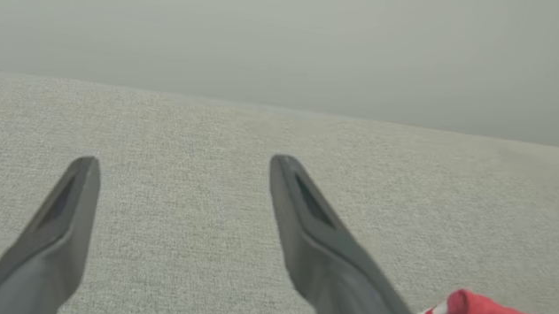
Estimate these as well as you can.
Which sits closer to the camera, the surface at x=48, y=234 or the surface at x=505, y=148, in this frame?
Answer: The surface at x=48, y=234, by the look of it.
Which sits closer to the camera, the surface at x=191, y=128 or the surface at x=130, y=249, in this frame?
Answer: The surface at x=130, y=249, by the look of it.
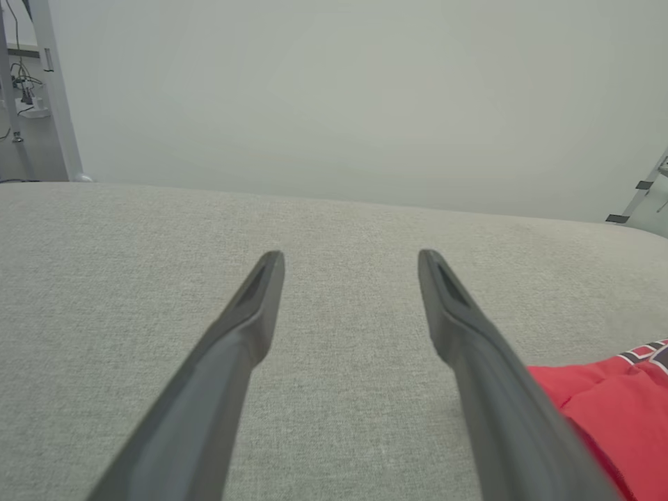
Which sits closer to the camera, the surface at x=314, y=313 or the surface at x=606, y=110, in this frame?
Answer: The surface at x=314, y=313, by the look of it.
Which sits closer to the camera, the surface at x=264, y=24 or the surface at x=421, y=435, in this frame?
Answer: The surface at x=421, y=435, by the look of it.
